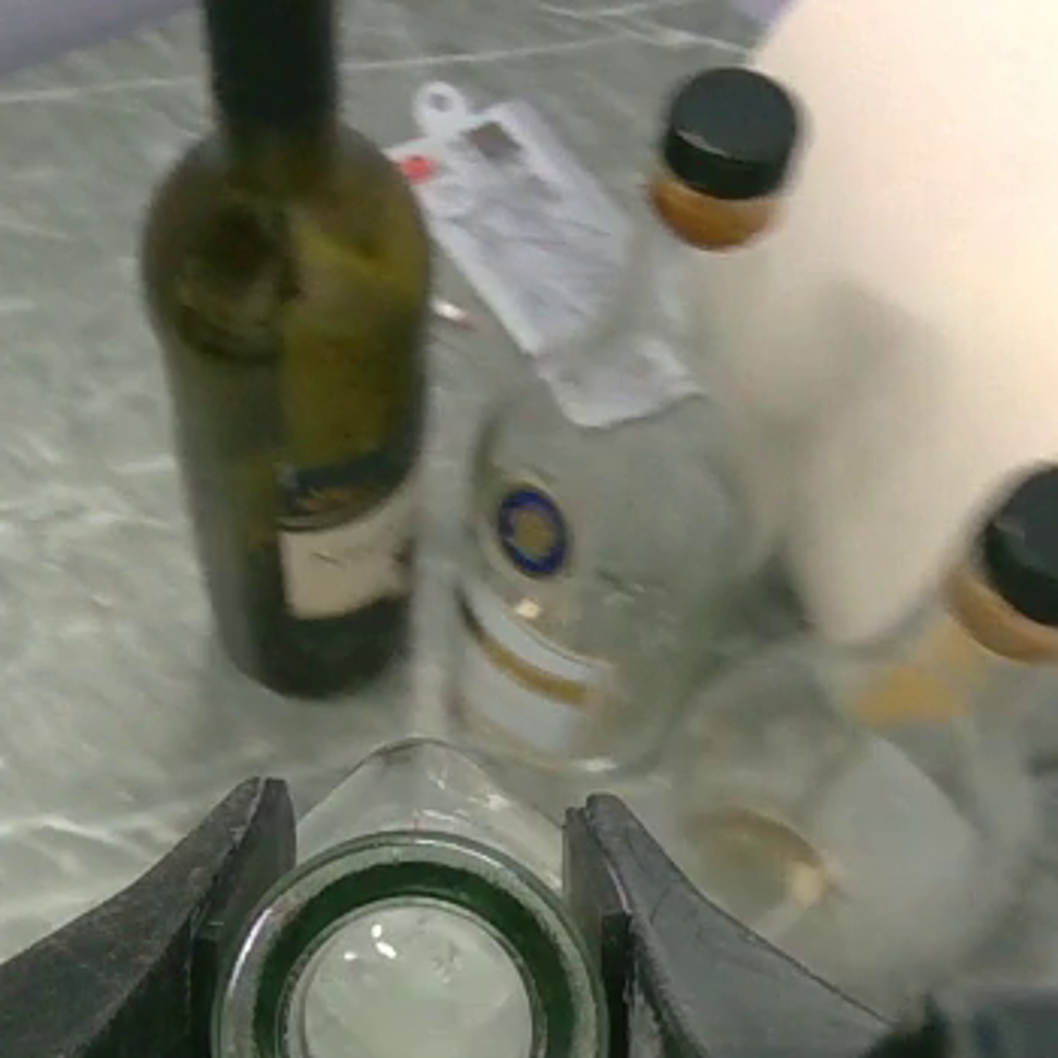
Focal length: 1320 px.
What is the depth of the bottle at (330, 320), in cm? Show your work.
Actual span ~ 6.7 cm
Endpoints: (152, 320), (427, 320)
Apparent span = 427 - 152 = 275 px
Distance from the camera = focal length * actual span / apparent span = 1320 * 6.7 / 275 = 32.2 cm
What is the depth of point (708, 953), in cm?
9.4
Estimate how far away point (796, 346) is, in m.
0.37
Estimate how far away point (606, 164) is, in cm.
60.9
